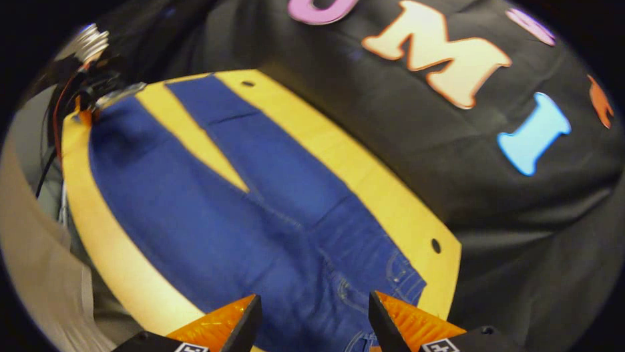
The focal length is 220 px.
What is the distance between the camera and the spot at pixel <341, 151>? Tell me briefly.
Around 64.4 centimetres.
The spot at pixel <210, 103> is how far from the camera? Tell me briefly.
It's roughly 52.6 centimetres from the lens.
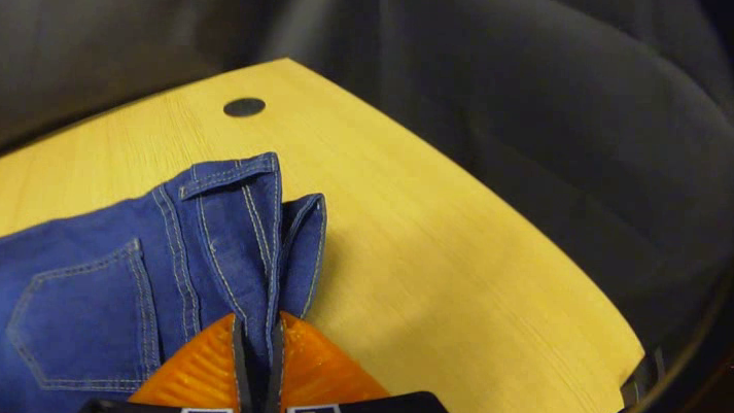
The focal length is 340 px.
What is the distance between the camera and the spot at pixel <217, 4>? Tell me briefly.
Around 37.5 centimetres.
The spot at pixel <424, 102> is how far from the camera? Tell me briefly.
It's roughly 69.7 centimetres from the lens.
